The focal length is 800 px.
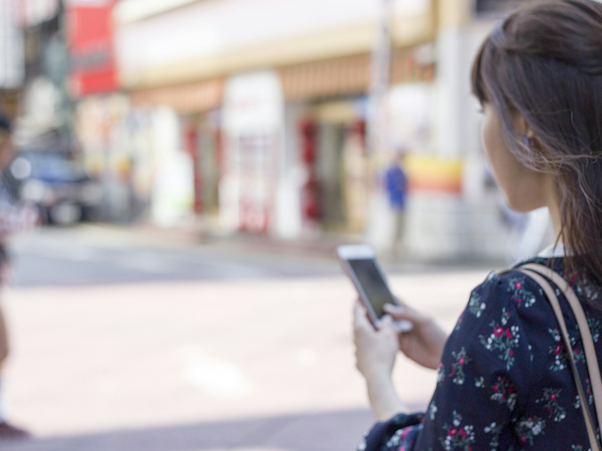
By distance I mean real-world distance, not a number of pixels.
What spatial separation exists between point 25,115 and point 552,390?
38.3 meters

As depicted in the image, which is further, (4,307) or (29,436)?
(4,307)

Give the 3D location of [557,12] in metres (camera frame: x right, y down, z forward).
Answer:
(0.41, -0.34, 1.28)

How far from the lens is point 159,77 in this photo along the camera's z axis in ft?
71.9

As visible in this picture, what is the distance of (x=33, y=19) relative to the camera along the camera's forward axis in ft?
112

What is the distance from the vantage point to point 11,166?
22.5 m

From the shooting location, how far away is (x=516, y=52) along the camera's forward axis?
1290 mm

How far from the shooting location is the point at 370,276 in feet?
6.00

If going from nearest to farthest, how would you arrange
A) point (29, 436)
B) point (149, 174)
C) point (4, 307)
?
1. point (29, 436)
2. point (4, 307)
3. point (149, 174)

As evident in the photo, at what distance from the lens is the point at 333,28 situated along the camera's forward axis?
15.9m

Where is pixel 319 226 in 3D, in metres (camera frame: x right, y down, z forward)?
(0.41, 0.03, 17.68)

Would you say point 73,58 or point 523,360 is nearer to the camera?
point 523,360

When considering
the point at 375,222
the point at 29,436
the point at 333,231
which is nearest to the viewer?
the point at 29,436

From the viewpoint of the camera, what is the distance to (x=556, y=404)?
1.19 metres

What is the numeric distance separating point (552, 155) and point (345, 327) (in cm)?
642

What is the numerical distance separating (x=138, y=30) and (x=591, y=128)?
73.8ft

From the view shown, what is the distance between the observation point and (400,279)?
11.2 metres

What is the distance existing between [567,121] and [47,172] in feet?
72.9

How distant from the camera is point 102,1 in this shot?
24.2m

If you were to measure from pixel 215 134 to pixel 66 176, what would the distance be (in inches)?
178

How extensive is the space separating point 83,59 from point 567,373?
85.5ft

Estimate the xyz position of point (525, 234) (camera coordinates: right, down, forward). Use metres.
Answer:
(2.08, 0.08, 7.39)

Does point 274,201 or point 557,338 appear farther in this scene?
point 274,201
